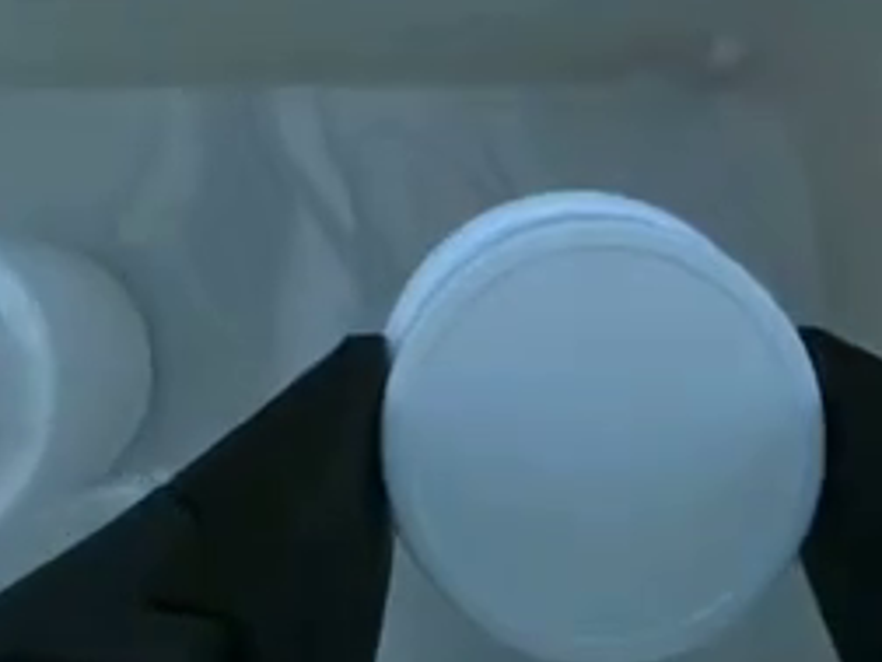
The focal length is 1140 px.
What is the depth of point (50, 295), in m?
0.144
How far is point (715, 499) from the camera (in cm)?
8.9
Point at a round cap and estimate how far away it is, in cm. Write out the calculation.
Location: (596, 397)
Edges: (386, 429), (820, 429)
Size in pixels = 820 - 386 = 434 px
Physical size: about 3.4 cm
Distance from the camera = focal length * physical size / size in pixels = 1140 * 3.4 / 434 = 8.9 cm
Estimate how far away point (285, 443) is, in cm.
8.1
